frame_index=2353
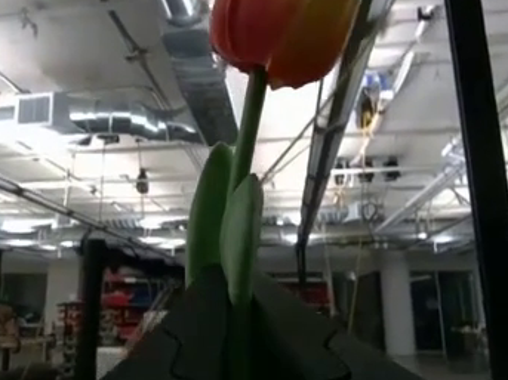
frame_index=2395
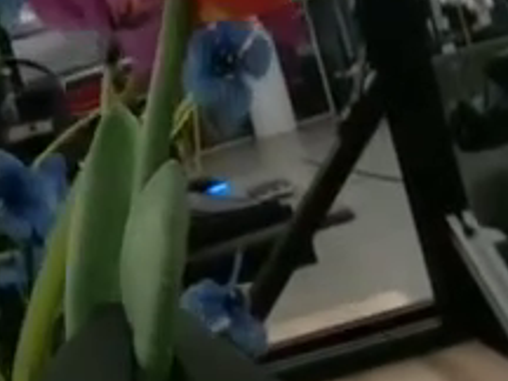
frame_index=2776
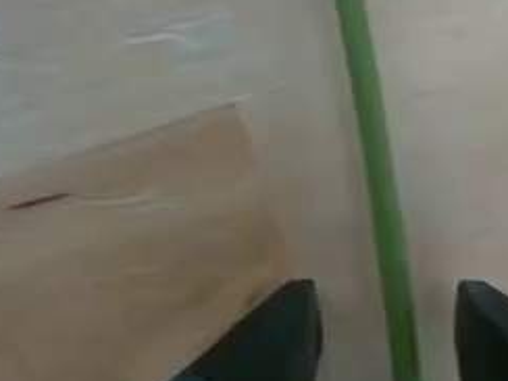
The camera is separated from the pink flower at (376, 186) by 10.3 cm.
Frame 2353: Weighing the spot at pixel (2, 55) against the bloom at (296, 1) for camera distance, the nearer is the bloom at (296, 1).
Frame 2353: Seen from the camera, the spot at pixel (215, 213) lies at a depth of 11.1 cm.
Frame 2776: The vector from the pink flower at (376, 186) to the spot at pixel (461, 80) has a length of 2.2 cm.
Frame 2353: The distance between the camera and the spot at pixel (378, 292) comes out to 460.4 cm.
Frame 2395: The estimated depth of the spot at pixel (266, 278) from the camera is 70.5 cm.
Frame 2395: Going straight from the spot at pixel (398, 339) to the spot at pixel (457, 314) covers 5.3 cm.
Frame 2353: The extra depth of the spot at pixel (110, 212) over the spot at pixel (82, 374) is 393.2 cm.
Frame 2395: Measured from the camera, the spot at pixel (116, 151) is 11.3 cm away.
